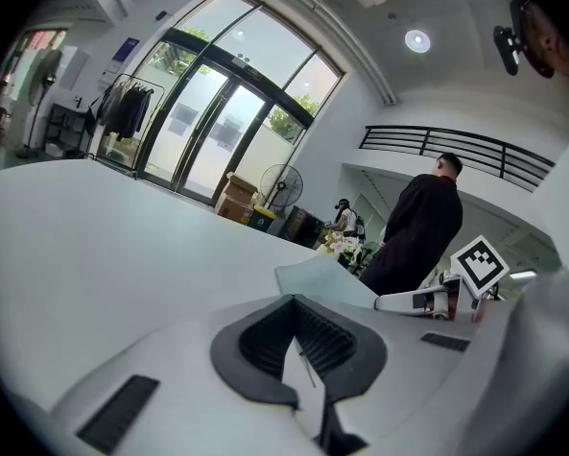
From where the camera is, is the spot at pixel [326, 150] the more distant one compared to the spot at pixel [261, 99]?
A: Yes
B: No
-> A
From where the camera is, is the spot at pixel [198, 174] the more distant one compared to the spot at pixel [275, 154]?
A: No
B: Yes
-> A
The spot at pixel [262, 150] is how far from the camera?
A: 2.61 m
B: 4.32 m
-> A
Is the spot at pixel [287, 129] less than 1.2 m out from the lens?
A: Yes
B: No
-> B
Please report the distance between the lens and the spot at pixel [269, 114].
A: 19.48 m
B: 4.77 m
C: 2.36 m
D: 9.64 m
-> C
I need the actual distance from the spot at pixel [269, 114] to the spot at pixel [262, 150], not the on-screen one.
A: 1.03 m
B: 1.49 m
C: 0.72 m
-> C
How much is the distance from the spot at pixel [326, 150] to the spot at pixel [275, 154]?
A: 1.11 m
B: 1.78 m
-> A
